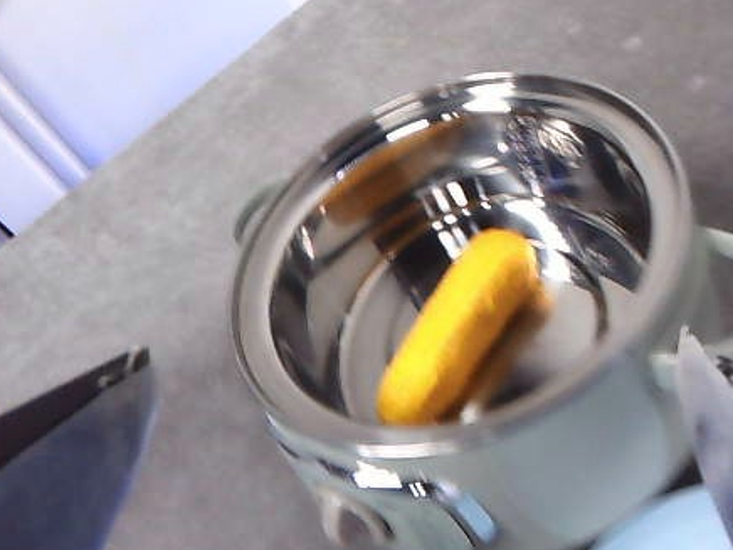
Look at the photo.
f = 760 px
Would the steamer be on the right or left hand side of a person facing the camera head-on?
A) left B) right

A

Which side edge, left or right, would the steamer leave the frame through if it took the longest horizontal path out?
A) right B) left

B

